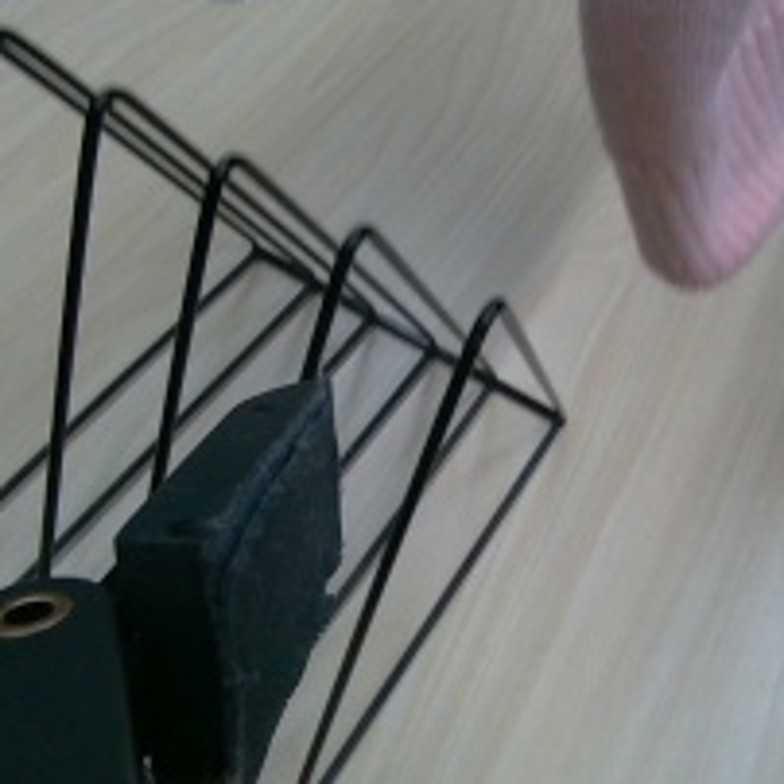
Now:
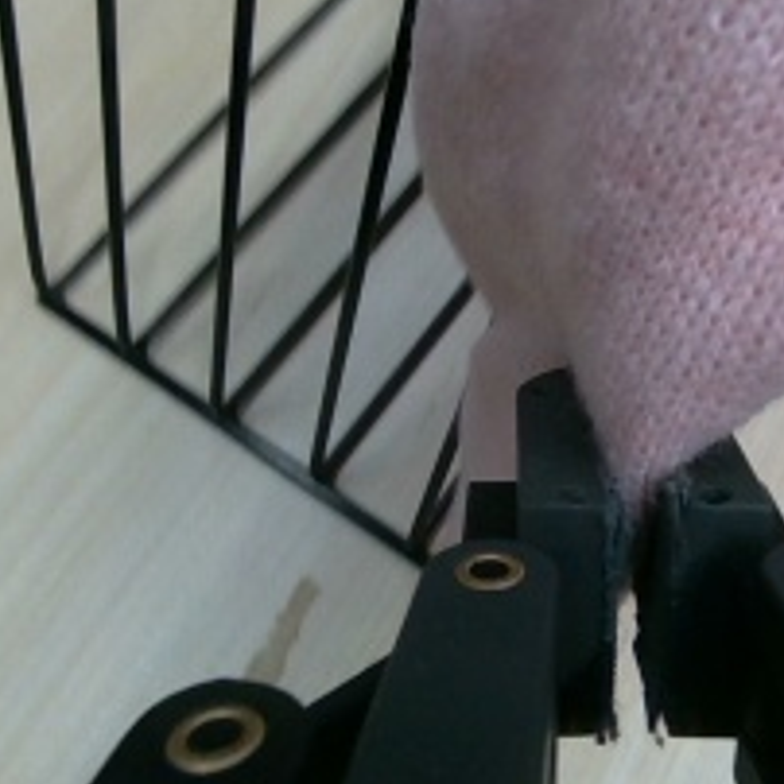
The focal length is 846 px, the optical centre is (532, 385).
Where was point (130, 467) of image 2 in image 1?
out of view
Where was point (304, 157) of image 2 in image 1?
[130, 466]
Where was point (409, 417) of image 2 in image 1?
hidden
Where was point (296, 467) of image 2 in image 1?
hidden
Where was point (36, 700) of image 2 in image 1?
out of view
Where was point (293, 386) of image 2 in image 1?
hidden
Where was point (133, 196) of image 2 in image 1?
out of view
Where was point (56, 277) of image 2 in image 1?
out of view
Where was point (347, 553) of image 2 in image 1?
out of view
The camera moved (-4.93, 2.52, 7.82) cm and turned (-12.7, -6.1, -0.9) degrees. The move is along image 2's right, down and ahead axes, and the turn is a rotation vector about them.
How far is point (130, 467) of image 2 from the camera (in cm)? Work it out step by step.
In image 1: out of view, so can't triangulate
Depth ≈ 22.3 cm
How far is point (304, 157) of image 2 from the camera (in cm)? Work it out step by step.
In image 1: (130, 466)
Lens distortion: small
Without the rotation = (130, 466) rotated by (12.7, 6.1, 0.9) degrees = (235, 273)
Disparity in y = 273 - 157 = 116 px
Pixels from centre = 273 - 385 = -112 px
Depth = (focal length × move down - pixels from centre × move ahead) / disparity = (846 × 2.52 - (-112) × 7.82) / 116 = (2131.92 - (-875.84)) / 116 = 3007.76 / 116 = 25.9 cm
